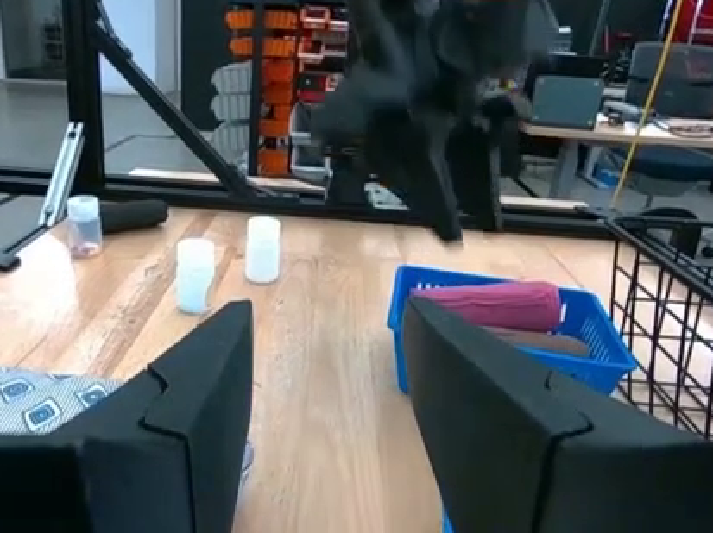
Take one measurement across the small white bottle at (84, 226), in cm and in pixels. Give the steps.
Real size: about 6.6 cm
Opposite edges: (84, 195), (84, 256)
Size in the image = 256 - 195 = 61 px
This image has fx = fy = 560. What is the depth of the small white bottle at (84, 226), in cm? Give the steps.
Depth = focal length * real size / size in the image = 560 * 6.6 / 61 = 60.6 cm
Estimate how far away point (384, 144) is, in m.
0.330
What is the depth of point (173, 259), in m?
0.610
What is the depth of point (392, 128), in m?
0.319
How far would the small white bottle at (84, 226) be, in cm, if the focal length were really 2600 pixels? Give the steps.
Depth = focal length * real size / size in the image = 2600 * 6.6 / 61 = 281.3 cm
